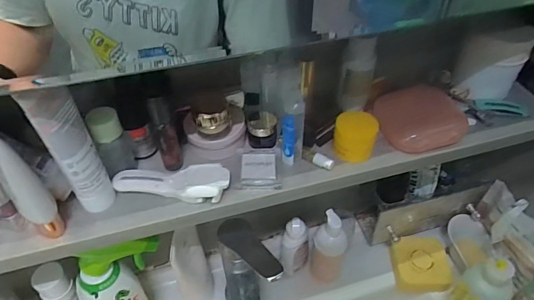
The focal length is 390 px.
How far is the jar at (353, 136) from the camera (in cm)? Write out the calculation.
Edges: (356, 110), (356, 163)
Actual span ≈ 5.0 cm
Apparent span = 163 − 110 = 53 px
Depth = focal length × actual span / apparent span = 390 × 5.0 / 53 = 36.8 cm
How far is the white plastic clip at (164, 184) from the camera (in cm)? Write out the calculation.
Edges: (111, 183), (229, 183)
Actual span ≈ 10.3 cm
Apparent span = 229 − 111 = 118 px
Depth = focal length × actual span / apparent span = 390 × 10.3 / 118 = 34.0 cm
